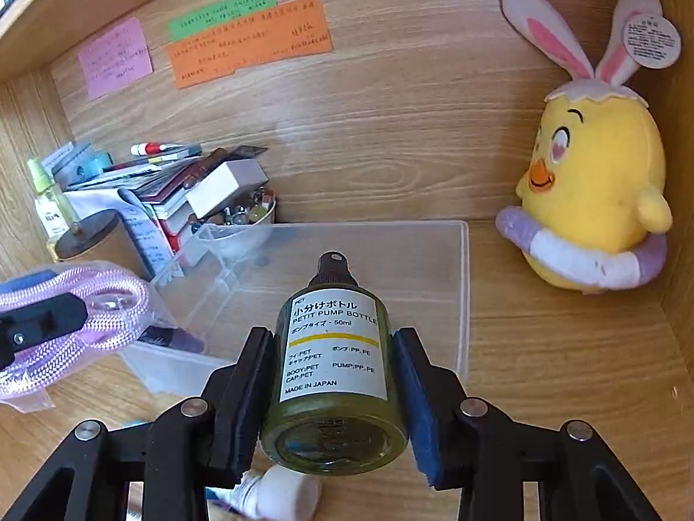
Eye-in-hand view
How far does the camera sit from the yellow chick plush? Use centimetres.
I'd say 21 centimetres.
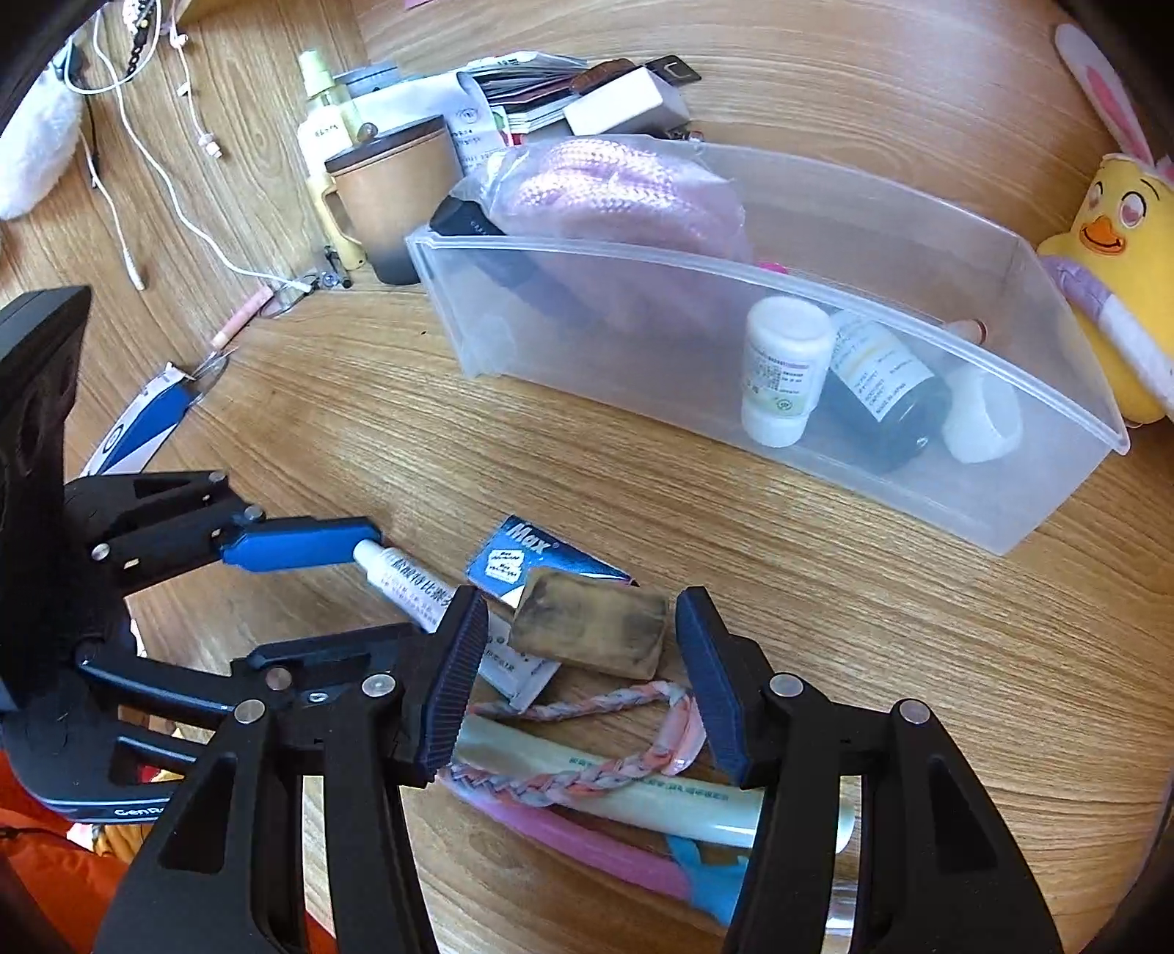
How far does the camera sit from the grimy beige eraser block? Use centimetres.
I'd say 11 centimetres.
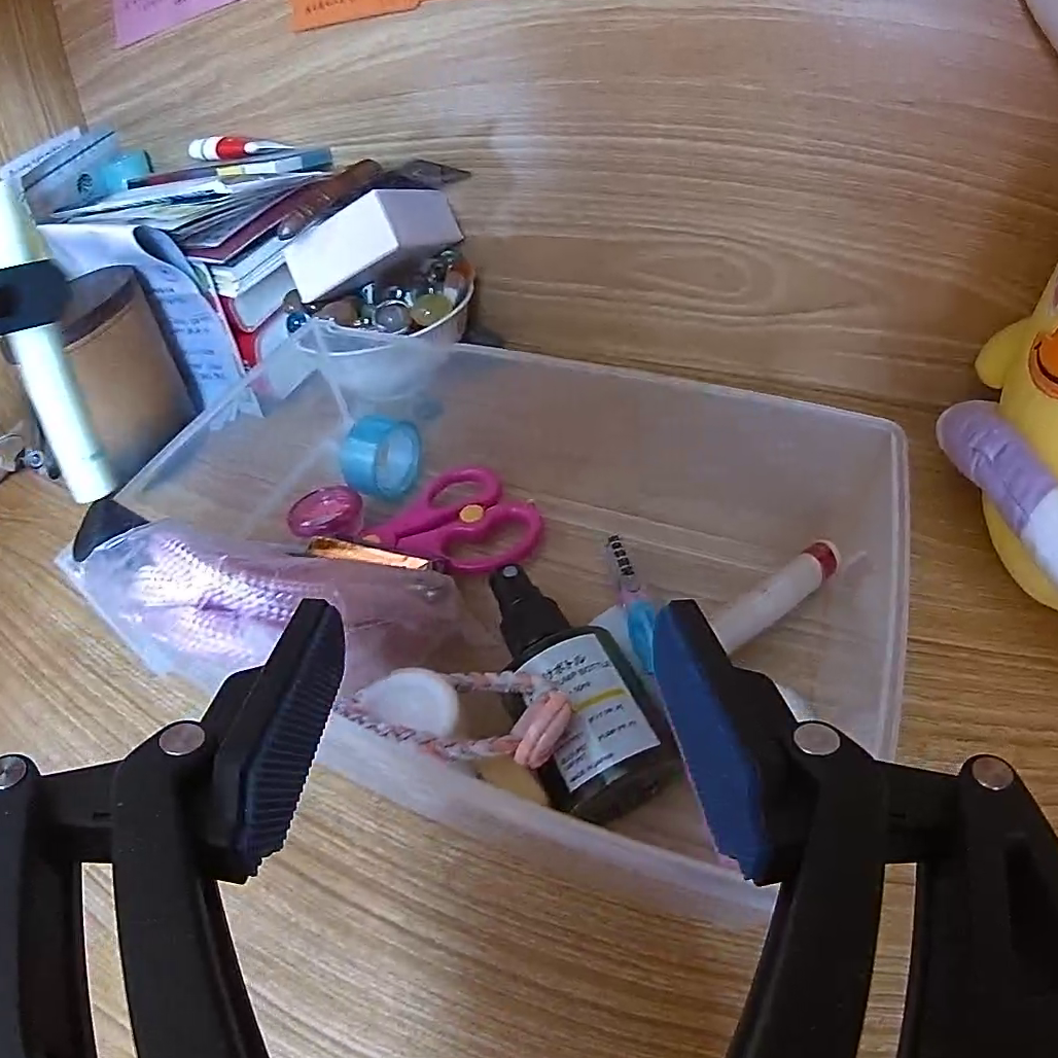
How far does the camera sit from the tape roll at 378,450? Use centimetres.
I'd say 27 centimetres.
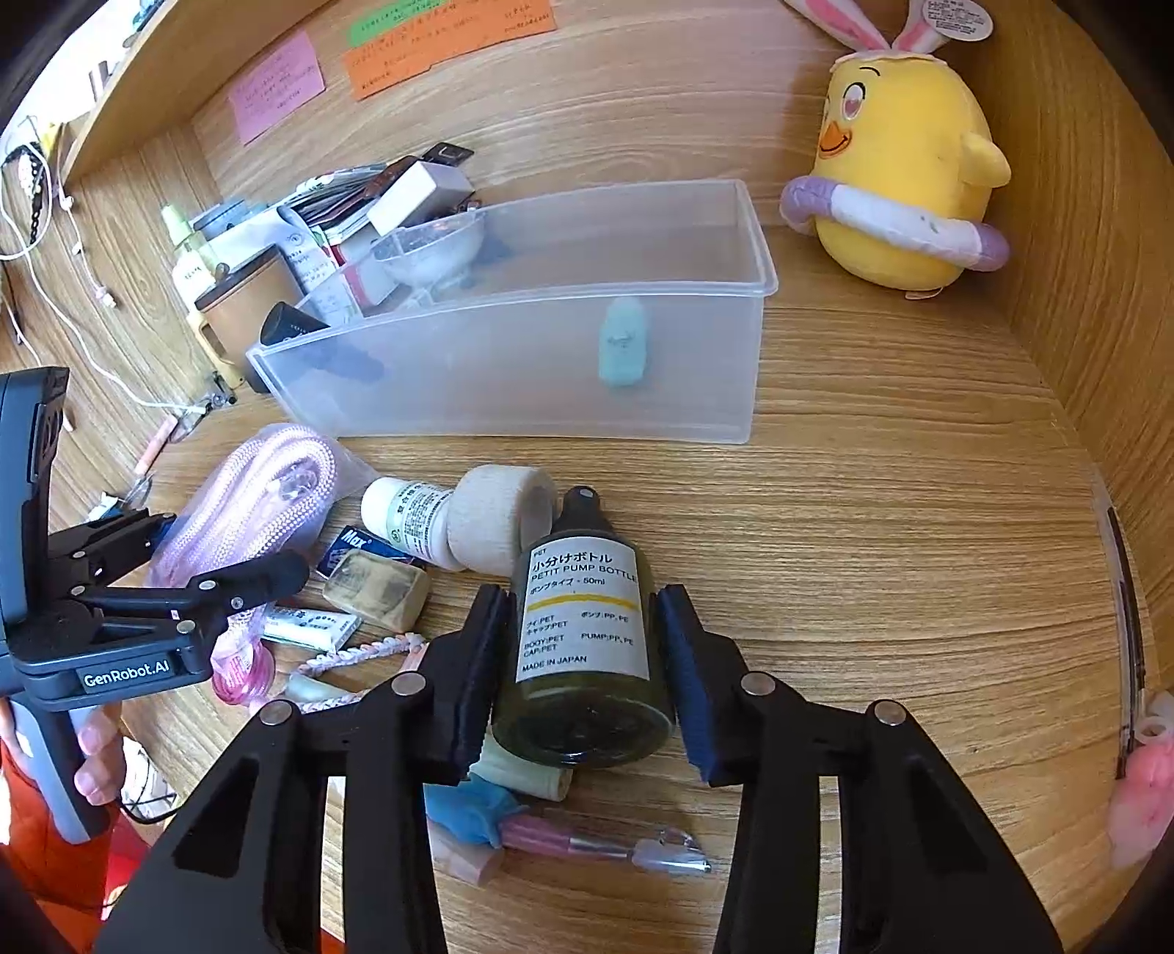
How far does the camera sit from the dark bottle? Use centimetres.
I'd say 8 centimetres.
